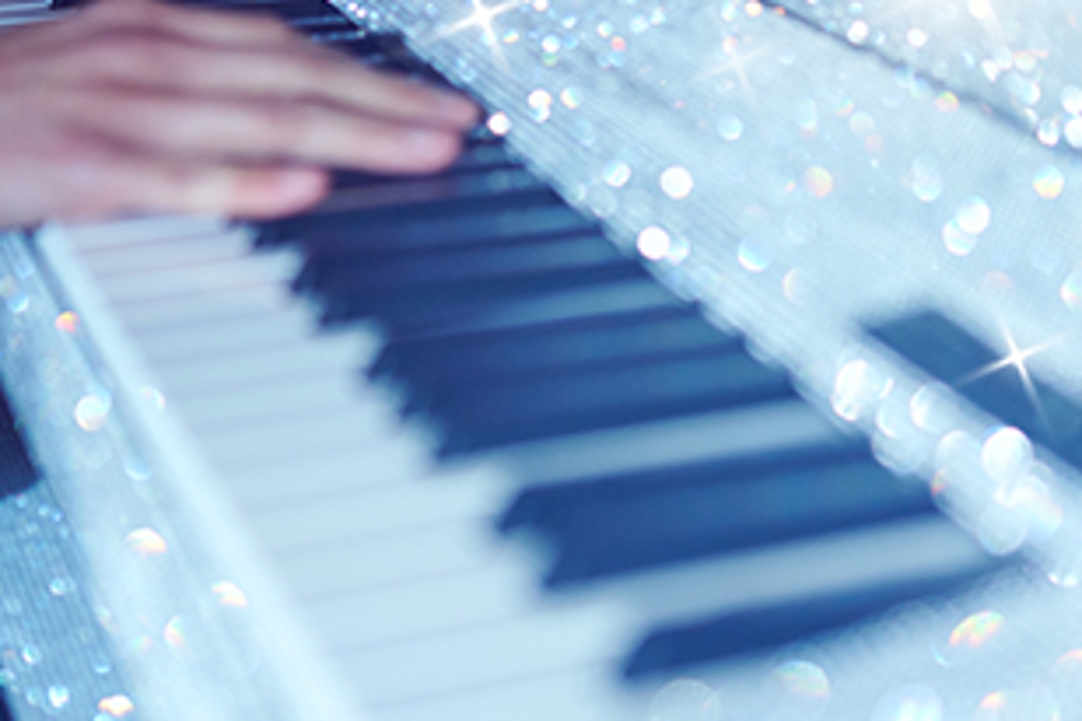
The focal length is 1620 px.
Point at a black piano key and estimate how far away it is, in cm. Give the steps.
Position in the image: (709, 509)
Endpoints: (505, 530), (926, 488)
Apparent size = √((926 - 505)² + (530 - 488)²) = 423 px
Physical size ≈ 9.1 cm
Distance from the camera = focal length · physical size / apparent size = 1620 · 9.1 / 423 = 34.9 cm
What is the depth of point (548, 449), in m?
0.36
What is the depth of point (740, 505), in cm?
34.8
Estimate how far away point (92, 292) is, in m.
0.42
